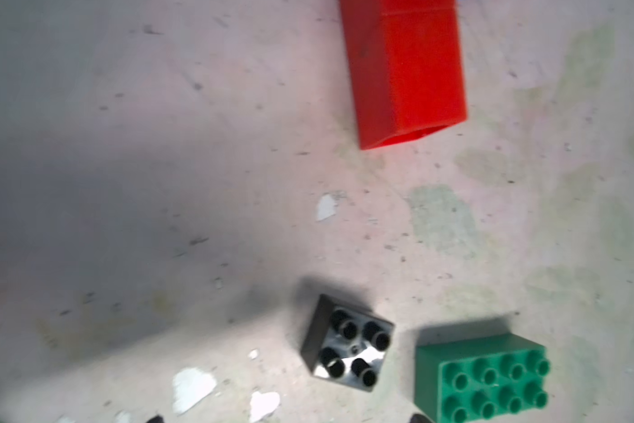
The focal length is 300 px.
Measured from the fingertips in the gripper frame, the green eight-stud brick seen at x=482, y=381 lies 9.4 centimetres right, 3.1 centimetres down and 4.1 centimetres forward.
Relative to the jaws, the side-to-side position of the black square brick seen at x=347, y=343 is 2.6 centimetres right.
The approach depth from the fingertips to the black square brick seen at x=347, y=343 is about 3.8 centimetres.
